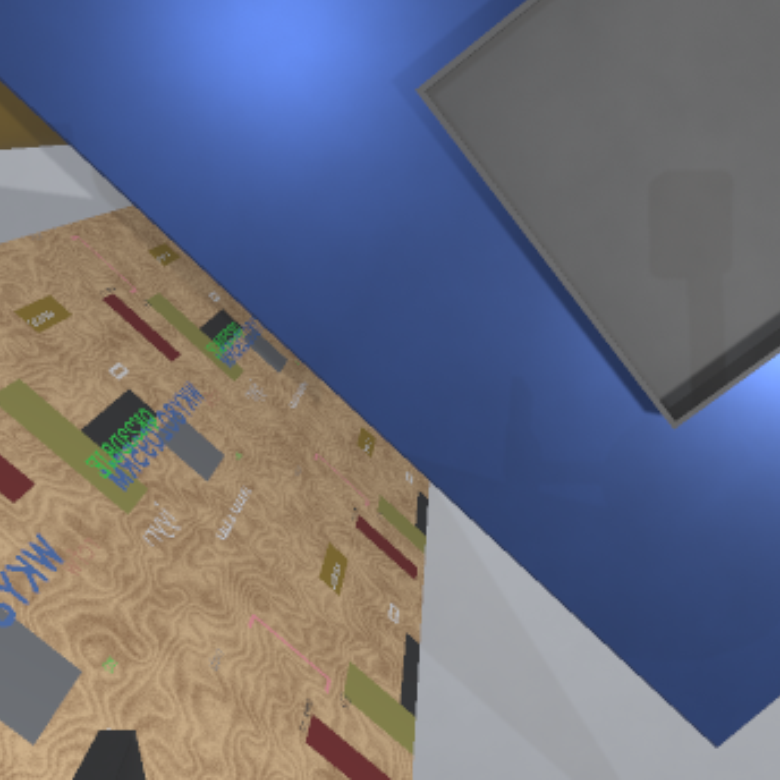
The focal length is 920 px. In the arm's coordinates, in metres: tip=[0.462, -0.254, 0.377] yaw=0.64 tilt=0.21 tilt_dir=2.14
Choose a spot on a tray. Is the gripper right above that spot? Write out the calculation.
Tray: pixel (742, 125)
Where the gripper would land: (463, 291)
Offset right in the picture: about 0.135 m
Offset up in the picture: about 0.083 m
Picture right, in the arm's axes = (cos(yaw), sin(yaw)) = (cos(0.64), sin(0.64)) = (0.802, 0.597)
Picture up, in the arm's axes = (-sin(yaw), cos(yaw)) = (-0.597, 0.802)
Move = offset right * picture right + offset up * picture up = 0.135 * (0.802, 0.597) + 0.083 * (-0.597, 0.802) = (0.059, 0.147) m
New position = tip + move = (0.462, -0.254) + (0.059, 0.147) = (0.521, -0.107) m
Distance to move = sqrt(0.059^2 + 0.147^2) = 0.158 m
Lined up (within 0.02 m)? 0.158 >= 0.02, so no
